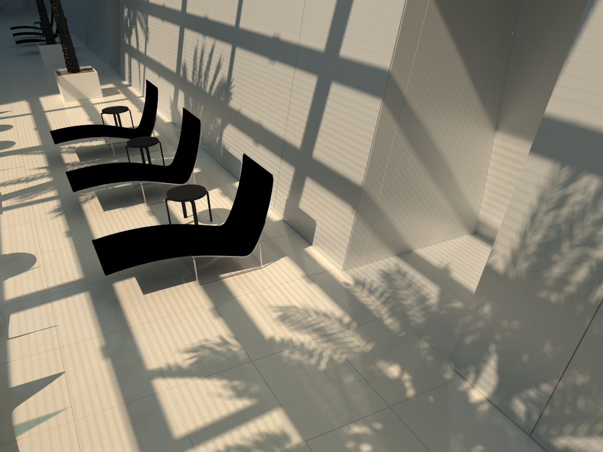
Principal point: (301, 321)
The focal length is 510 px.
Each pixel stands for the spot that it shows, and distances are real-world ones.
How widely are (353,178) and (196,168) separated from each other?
14.7 feet

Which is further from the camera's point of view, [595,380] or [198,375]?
[198,375]

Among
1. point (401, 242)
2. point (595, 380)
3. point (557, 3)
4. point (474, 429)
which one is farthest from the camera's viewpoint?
point (401, 242)

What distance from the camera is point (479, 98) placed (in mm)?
5876

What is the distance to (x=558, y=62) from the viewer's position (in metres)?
5.27

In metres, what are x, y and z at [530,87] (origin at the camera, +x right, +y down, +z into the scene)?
(2.52, -2.57, 5.64)

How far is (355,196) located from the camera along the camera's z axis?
590 cm

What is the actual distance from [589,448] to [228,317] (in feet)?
11.7

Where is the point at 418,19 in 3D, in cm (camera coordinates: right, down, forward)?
(115, -296, 503)

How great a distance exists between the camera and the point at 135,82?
14706mm

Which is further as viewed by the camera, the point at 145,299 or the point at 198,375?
the point at 145,299

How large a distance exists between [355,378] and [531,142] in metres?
3.49

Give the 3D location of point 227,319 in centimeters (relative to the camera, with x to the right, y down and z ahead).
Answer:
(-80, -2, 554)

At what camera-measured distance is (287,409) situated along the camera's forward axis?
445 cm

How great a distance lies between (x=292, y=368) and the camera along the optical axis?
4.89 m

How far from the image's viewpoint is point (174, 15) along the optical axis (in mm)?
10957

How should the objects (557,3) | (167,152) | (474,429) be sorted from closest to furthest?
(474,429) → (557,3) → (167,152)

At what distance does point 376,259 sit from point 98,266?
3543 millimetres

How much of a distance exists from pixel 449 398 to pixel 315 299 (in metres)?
1.97

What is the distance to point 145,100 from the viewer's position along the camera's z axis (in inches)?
412

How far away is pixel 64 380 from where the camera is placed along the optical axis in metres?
4.82

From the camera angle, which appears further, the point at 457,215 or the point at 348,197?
the point at 457,215

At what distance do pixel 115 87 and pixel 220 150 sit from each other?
7.78 m
